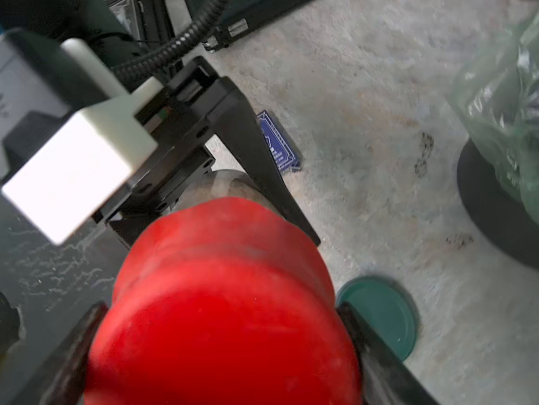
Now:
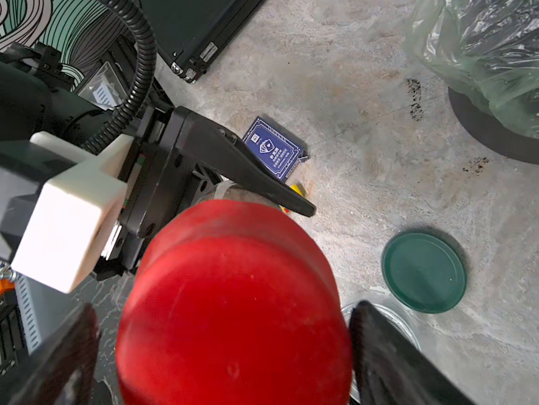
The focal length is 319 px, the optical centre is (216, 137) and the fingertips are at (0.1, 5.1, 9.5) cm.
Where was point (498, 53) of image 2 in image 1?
out of view
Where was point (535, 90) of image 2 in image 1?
out of view
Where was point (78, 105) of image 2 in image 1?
[107, 20]
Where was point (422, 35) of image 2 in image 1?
[472, 88]
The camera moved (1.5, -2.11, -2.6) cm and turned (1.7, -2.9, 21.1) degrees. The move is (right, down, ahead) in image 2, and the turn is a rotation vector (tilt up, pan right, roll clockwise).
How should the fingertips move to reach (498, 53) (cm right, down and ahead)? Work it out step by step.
Match in image 1: out of view, so can't triangulate
Depth ≈ 19.2 cm
Right of the camera ≈ 17.0 cm
Down from the camera ≈ -4.7 cm
Offset = (right, down, depth) - fingertips = (17.0, -4.7, 19.2) - (0.1, 5.1, 9.5) = (16.9, -9.8, 9.7) cm
Between the fingers? no
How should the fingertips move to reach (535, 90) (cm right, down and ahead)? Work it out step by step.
Match in image 1: out of view, so can't triangulate
Depth ≈ 20.1 cm
Right of the camera ≈ 20.2 cm
Down from the camera ≈ -2.8 cm
Offset = (right, down, depth) - fingertips = (20.2, -2.8, 20.1) - (0.1, 5.1, 9.5) = (20.1, -7.9, 10.6) cm
Between the fingers? no
